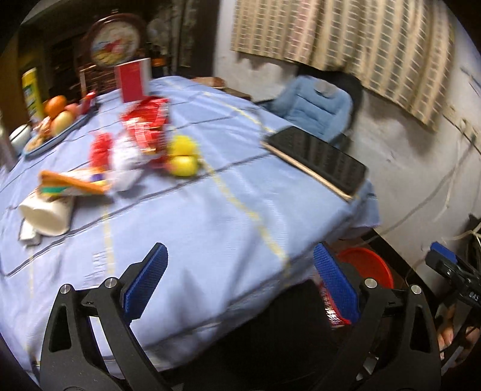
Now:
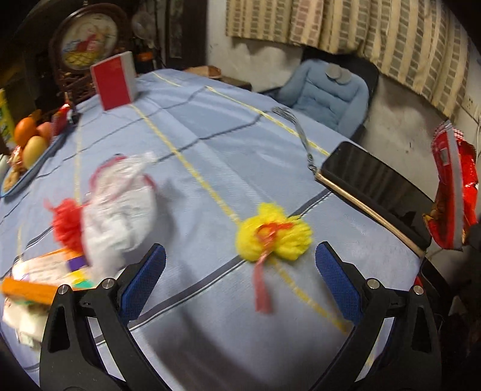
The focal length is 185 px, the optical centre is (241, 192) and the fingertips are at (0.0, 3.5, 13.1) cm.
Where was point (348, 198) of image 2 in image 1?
[283, 158]
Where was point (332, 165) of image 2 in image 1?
[276, 139]
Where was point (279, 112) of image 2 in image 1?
[250, 110]
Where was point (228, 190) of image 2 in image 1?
[201, 149]
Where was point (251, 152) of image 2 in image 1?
[223, 132]
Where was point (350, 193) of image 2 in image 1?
[285, 154]
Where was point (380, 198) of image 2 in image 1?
[316, 160]
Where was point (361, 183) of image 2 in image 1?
[300, 151]
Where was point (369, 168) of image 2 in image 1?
[309, 143]
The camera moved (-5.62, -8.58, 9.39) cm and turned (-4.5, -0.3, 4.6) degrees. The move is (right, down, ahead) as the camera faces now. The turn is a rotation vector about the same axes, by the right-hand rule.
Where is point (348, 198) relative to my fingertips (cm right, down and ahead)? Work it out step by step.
In image 1: (283, 158)
Lens distortion: too large to triangulate
Depth by eye ≈ 17.4 cm
Right of the camera ≈ 11.5 cm
Down from the camera ≈ 0.7 cm
From the fingertips = (right, down, depth) - fingertips = (11.5, 0.7, 17.4) - (0.0, 3.5, 13.1) = (11.5, -2.8, 4.3) cm
Between the fingers? no
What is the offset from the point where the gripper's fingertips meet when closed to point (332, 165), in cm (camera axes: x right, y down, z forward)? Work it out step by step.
In image 1: (276, 139)
Lens distortion: too large to triangulate
Depth by eye ≈ 18.8 cm
Right of the camera ≈ 10.2 cm
Down from the camera ≈ -3.0 cm
From the fingertips = (right, down, depth) - fingertips = (10.2, -3.0, 18.8) - (0.0, 3.5, 13.1) = (10.2, -6.5, 5.7) cm
Between the fingers? no
